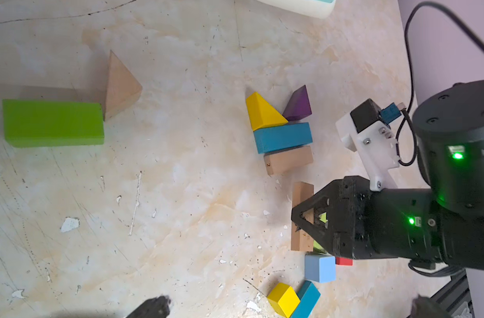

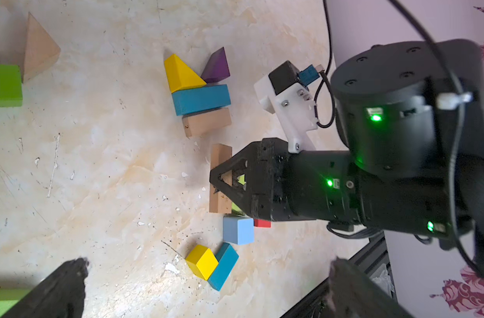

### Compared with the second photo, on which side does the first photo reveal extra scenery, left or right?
left

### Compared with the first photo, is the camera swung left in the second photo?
no

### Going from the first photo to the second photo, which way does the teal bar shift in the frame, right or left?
left

